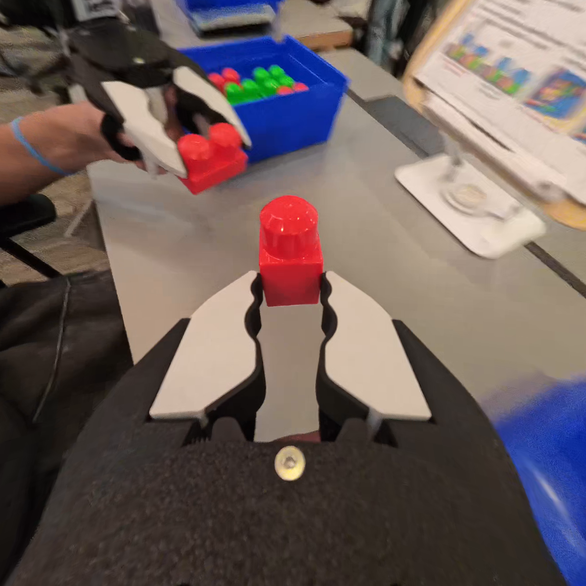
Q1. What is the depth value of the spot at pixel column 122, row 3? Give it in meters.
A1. 0.591

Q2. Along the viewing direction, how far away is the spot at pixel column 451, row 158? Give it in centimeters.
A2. 44.3

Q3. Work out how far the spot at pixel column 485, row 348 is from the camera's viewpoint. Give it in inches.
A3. 12.2

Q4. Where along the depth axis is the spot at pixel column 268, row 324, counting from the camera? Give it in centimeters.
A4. 30.6

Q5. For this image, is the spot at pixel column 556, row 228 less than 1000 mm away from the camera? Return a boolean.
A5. True

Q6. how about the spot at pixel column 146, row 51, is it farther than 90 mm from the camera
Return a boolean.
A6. True

